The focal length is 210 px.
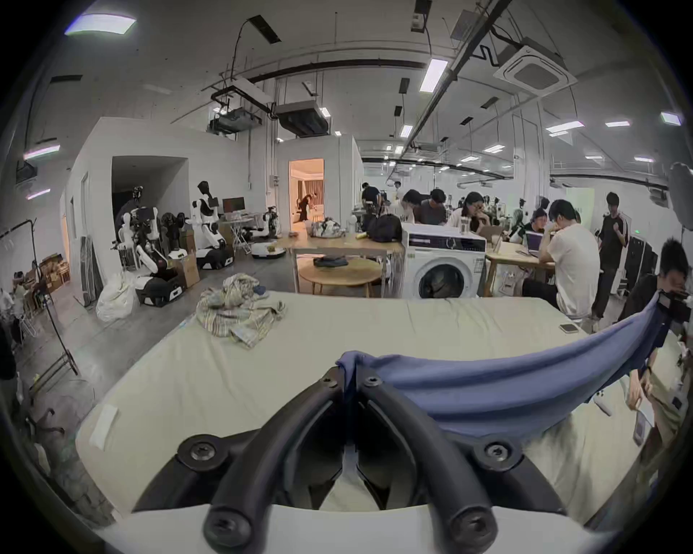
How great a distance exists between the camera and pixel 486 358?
0.559 meters

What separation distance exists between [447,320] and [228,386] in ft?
2.753

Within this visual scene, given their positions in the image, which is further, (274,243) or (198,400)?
(274,243)

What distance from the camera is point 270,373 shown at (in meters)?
0.524

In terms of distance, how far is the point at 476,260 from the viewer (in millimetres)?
1251

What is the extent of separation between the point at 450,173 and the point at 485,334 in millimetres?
8264

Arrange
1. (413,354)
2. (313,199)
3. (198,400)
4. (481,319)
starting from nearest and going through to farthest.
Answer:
(198,400) < (413,354) < (481,319) < (313,199)

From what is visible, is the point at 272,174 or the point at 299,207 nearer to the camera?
the point at 272,174

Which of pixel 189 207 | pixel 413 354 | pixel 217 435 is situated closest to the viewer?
pixel 217 435

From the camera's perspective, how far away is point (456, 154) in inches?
262.74

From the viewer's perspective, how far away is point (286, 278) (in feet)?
9.205

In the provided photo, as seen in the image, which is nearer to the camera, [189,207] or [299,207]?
[189,207]

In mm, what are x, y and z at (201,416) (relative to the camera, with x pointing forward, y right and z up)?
(346, -359, -342)

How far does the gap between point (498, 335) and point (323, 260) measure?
1645mm

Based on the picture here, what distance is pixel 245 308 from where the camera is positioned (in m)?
0.762

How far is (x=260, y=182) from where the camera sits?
202.24 inches

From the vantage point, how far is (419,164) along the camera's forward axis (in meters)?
6.935

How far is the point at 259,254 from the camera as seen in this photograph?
3.578 meters

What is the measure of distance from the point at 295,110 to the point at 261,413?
17.837 feet

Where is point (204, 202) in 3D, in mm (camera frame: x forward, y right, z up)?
(2722, -2344, 1242)

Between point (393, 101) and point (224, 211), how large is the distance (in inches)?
265.10

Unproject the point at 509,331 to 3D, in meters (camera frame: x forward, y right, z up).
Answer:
(0.675, 0.688, -0.227)

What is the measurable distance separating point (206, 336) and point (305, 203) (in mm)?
6298
